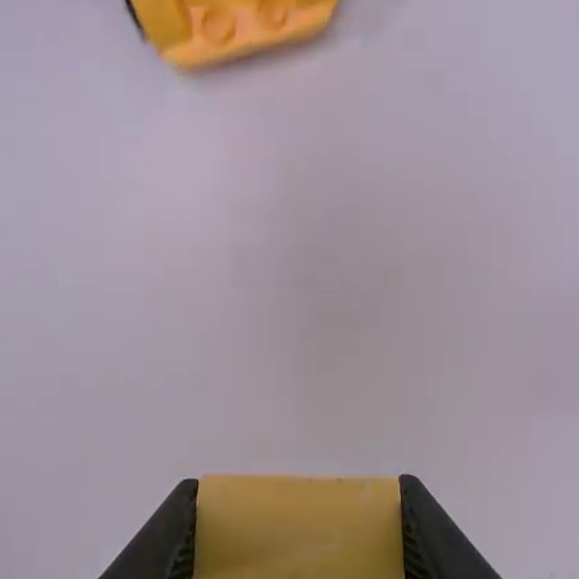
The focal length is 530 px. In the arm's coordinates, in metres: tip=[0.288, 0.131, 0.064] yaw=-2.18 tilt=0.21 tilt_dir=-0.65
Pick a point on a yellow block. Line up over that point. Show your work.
Yellow block: pixel (298, 558)
Going straight down, the gripper lands at: (301, 509)
Offset right in the picture ≈ 0.000 m
Offset up in the picture ≈ 0.004 m
Picture right, in the arm's axes = (cos(yaw), sin(yaw)) = (cos(-2.18), sin(-2.18)) = (-0.572, -0.820)
Picture up, in the arm's axes = (-sin(yaw), cos(yaw)) = (0.820, -0.572)
Move = offset right · picture right + offset up · picture up = 0.000 · (-0.572, -0.820) + 0.004 · (0.820, -0.572) = (0.003, -0.002) m
Target = tip + move = (0.288, 0.131) + (0.003, -0.002) = (0.291, 0.129) m
Length of the move = √(0.003² + (-0.002)²) = 0.004 m
Already lined up (within 0.02 m)? 0.004 < 0.02, so yes
